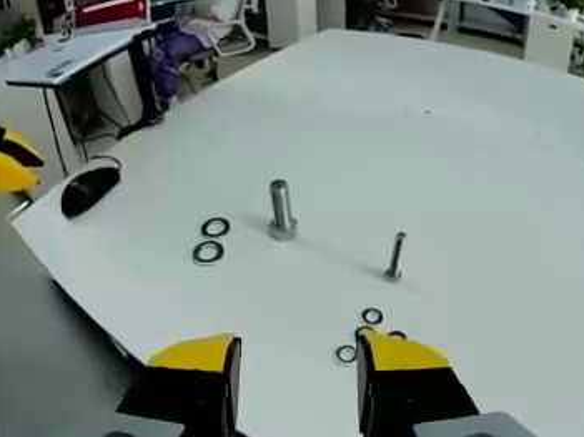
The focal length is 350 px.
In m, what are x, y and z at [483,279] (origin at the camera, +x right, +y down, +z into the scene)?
(0.195, 0.067, 0.320)

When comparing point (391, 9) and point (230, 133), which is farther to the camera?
point (391, 9)

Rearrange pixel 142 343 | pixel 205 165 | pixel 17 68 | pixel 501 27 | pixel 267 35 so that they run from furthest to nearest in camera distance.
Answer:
pixel 501 27, pixel 267 35, pixel 17 68, pixel 205 165, pixel 142 343

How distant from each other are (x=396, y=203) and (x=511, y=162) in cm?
22.7

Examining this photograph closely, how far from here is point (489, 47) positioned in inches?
139.91

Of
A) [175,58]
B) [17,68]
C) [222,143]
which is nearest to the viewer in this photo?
[222,143]

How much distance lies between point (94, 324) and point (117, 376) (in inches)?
2.73

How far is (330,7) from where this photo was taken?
3580 millimetres

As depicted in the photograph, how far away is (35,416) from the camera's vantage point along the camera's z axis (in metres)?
0.235

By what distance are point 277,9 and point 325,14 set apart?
715 mm

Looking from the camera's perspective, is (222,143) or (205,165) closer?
(205,165)

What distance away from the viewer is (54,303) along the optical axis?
13.42 inches

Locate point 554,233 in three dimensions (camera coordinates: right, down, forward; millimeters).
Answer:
(327, 28, 350)

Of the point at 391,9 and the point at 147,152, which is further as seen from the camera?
the point at 391,9

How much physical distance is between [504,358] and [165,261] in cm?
35.9

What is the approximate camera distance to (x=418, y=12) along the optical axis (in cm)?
437.1

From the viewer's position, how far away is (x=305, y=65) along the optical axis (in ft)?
2.758

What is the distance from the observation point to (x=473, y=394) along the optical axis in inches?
9.31

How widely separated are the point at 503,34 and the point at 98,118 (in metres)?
5.189

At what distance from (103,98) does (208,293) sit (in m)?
2.486

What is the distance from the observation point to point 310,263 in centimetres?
36.3

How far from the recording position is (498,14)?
3835 mm

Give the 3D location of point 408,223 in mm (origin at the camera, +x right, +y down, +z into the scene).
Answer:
(134, 7, 393)
